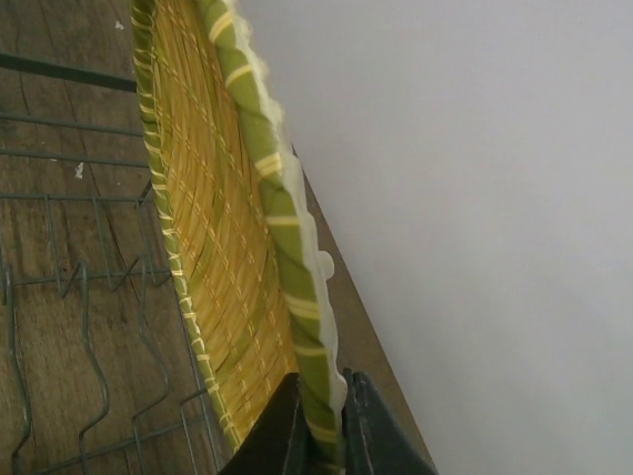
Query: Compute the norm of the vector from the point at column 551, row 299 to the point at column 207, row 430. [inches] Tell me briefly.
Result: About 10.6 inches.
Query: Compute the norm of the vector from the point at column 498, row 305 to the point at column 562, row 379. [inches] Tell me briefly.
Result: About 2.7 inches.
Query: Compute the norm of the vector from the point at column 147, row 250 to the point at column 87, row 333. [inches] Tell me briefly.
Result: About 3.1 inches.
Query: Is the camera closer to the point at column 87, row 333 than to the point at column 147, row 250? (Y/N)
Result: Y
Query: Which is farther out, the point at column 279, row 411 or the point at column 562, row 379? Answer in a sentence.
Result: It would be the point at column 562, row 379.
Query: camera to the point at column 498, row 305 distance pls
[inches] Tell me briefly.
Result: 13.8 inches or so.
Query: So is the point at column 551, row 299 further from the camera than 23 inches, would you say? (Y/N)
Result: N
